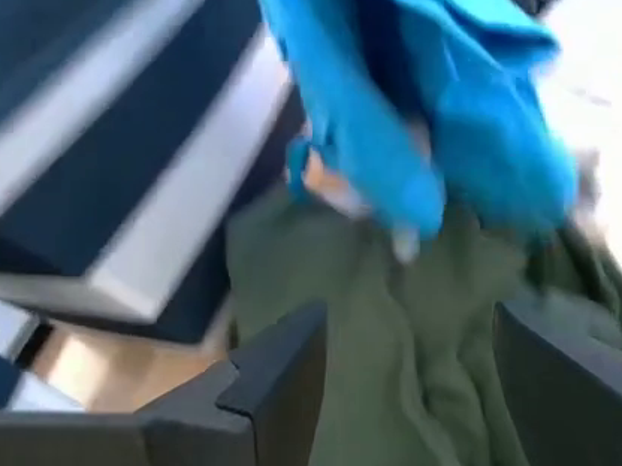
the green garment seen at (423, 369) z distance from camera ... 0.244 m
line length the green garment seen at (423, 369) to the spot at pixel (165, 260) ... 0.189 m
the spot at pixel (352, 294) observed depth ... 0.272 m
the spot at pixel (370, 450) → the spot at pixel (2, 260) length ... 0.227 m
Distance (the spot at pixel (352, 294), the spot at pixel (136, 90)) ... 0.170 m
measured depth of the spot at pixel (370, 450) ... 0.239 m
which farther the spot at pixel (290, 408) vs the spot at pixel (165, 260) ... The spot at pixel (165, 260)
viewer distance to the spot at pixel (2, 260) ... 0.284 m
